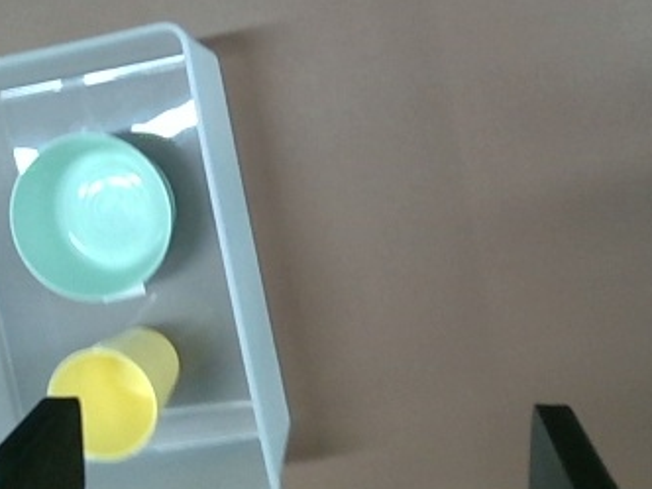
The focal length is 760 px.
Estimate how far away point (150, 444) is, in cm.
59.8
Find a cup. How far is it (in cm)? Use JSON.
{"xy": [122, 380], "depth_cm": 51.8}
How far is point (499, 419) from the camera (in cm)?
56.9
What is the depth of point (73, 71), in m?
0.56
